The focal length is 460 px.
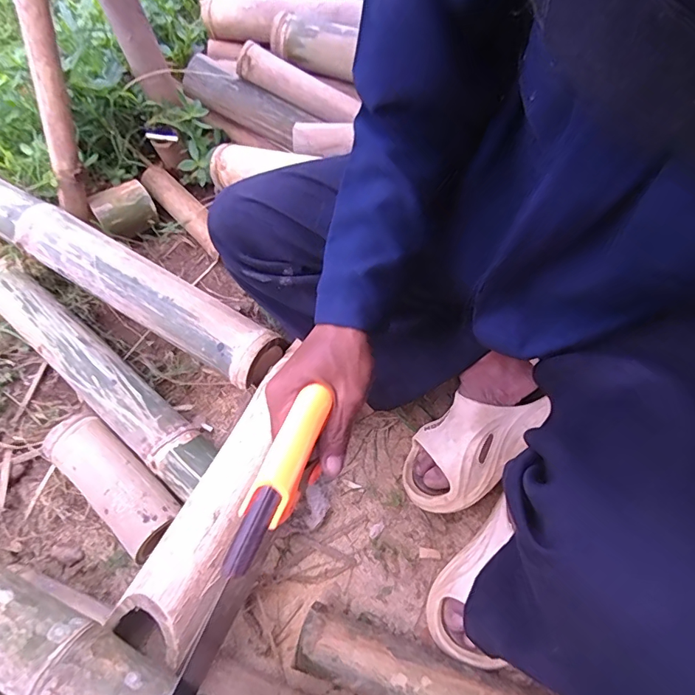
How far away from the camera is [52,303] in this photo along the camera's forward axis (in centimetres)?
67.9

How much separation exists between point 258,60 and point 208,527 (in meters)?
0.701

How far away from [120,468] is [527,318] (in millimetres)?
508

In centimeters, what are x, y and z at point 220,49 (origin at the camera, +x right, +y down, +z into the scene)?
(-24.6, -58.0, 89.6)

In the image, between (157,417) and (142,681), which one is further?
(157,417)

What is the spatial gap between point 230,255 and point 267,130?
1.337 feet

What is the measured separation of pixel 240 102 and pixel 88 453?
2.003ft

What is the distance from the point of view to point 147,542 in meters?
0.540

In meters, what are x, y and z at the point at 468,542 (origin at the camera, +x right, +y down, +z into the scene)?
(0.152, 0.245, 0.578)

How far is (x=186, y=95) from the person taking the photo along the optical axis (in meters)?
0.792

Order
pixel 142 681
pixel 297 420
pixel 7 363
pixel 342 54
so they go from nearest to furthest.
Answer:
pixel 297 420, pixel 142 681, pixel 7 363, pixel 342 54

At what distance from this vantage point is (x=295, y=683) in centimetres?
50.7

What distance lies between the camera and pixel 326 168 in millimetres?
497

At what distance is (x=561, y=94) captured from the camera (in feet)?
0.774

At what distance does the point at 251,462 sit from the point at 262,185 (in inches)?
11.92

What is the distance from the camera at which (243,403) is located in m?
0.666

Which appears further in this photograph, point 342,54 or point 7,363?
point 342,54

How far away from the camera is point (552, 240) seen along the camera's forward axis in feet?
0.947

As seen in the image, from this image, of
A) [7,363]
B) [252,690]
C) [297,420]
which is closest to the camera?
[297,420]

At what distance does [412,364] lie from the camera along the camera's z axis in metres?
0.563

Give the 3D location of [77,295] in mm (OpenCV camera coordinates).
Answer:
(-433, -83, 738)

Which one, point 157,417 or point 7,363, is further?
point 7,363

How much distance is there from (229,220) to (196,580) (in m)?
0.369
